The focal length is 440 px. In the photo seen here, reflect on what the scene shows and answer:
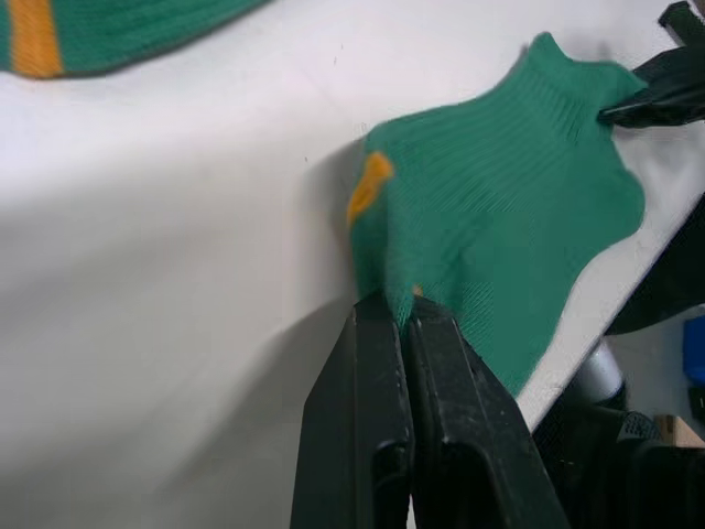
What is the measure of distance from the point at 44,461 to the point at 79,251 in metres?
0.038

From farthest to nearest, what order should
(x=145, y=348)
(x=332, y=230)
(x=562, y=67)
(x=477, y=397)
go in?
1. (x=562, y=67)
2. (x=332, y=230)
3. (x=145, y=348)
4. (x=477, y=397)

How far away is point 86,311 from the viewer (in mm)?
83

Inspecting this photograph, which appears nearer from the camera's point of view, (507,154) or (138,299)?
(138,299)

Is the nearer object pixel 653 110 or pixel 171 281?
pixel 171 281

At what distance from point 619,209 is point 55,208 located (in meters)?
0.208

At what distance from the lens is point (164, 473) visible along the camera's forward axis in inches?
3.32

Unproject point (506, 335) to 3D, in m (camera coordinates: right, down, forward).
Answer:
(0.045, 0.021, 0.127)

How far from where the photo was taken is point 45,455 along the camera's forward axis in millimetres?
76

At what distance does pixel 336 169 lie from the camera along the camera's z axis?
0.389ft

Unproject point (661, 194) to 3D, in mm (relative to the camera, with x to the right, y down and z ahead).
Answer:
(174, -39, 240)

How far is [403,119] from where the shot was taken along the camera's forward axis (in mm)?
126

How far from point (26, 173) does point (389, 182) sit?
71 mm

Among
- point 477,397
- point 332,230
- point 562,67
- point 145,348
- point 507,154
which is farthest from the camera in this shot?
point 562,67

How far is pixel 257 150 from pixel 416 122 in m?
0.047

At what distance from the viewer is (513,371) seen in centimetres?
12.8

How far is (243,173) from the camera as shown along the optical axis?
0.341 ft

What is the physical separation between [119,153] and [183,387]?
0.165ft

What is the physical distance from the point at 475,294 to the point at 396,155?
0.141ft

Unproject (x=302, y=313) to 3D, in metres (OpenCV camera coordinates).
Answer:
(-0.012, 0.012, 0.105)

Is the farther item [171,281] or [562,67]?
[562,67]

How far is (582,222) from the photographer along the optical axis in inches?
6.88

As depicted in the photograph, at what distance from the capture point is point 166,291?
0.297 ft
